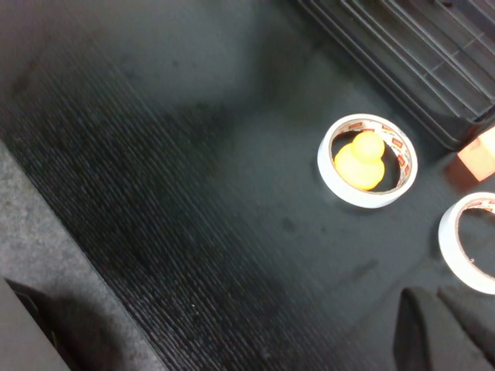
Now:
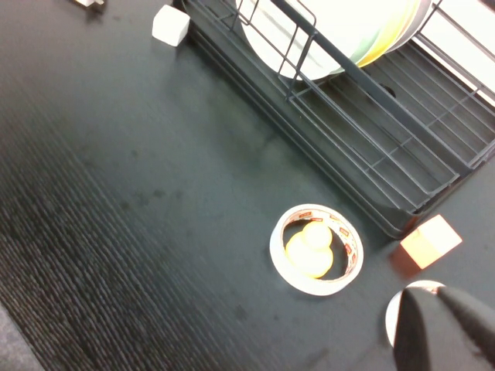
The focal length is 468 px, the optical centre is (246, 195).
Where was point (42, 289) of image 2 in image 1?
[93, 200]
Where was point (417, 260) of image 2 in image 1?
[474, 172]
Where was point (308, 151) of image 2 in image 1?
[359, 56]
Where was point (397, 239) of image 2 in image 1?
[454, 150]
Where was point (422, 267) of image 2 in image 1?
[480, 180]
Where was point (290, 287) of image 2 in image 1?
[338, 200]
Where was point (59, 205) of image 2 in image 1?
[103, 118]
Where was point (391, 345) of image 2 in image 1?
[444, 258]
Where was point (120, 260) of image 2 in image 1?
[166, 172]
